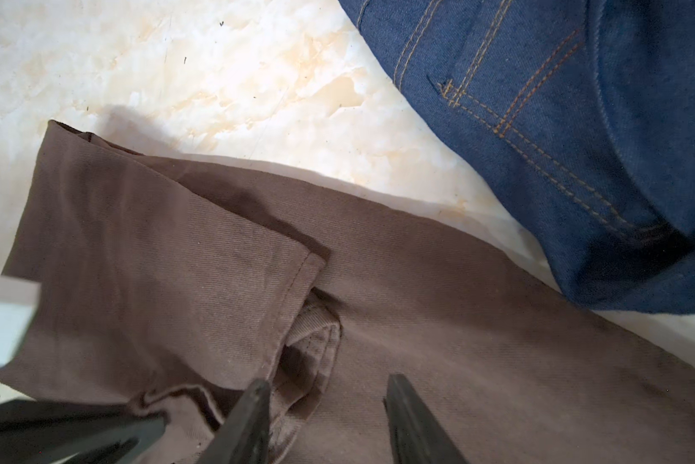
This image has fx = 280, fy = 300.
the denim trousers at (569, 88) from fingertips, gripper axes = 4 inches right, 3 inches up and 3 inches forward
